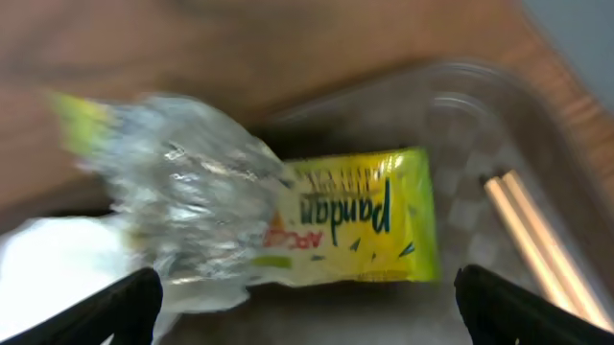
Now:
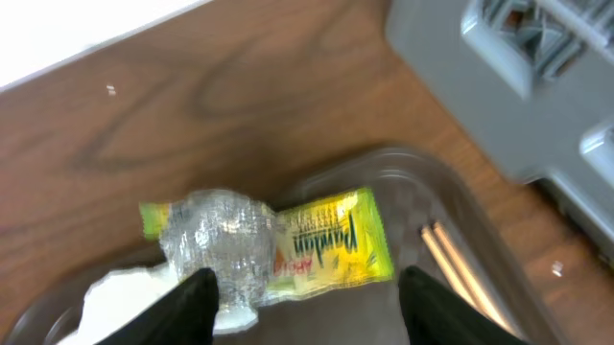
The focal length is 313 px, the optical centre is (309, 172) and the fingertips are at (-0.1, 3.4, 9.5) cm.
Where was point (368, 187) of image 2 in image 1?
[421, 146]
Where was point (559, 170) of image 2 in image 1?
out of view
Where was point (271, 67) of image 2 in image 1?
out of view
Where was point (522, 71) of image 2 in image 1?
out of view
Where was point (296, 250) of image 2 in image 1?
[303, 216]
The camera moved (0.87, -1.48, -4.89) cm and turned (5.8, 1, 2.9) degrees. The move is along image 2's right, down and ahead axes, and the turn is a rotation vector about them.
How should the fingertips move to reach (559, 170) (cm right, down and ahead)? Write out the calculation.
Match in image 1: out of view, so can't triangulate
Estimated depth: about 18.1 cm
Right of the camera: about 14.7 cm
Down from the camera: about -0.2 cm
From the fingertips = (right, down, depth) - fingertips = (14.7, -0.2, 18.1) - (-0.1, 3.4, 9.5) = (14.8, -3.6, 8.6) cm
Between the fingers? no
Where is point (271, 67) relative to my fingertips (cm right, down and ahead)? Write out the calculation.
Match in image 1: out of view, so can't triangulate
Estimated depth: about 25.5 cm
Right of the camera = (x - centre x) * depth / focal length = (271 - 309) * 25.5 / 313 = -3.1 cm
Down from the camera = (y - centre y) * depth / focal length = (67 - 172) * 25.5 / 313 = -8.6 cm
From the fingertips = (right, down, depth) - fingertips = (-3.1, -8.6, 25.5) - (-0.1, 3.4, 9.5) = (-3.0, -12.0, 16.0) cm
Between the fingers? no
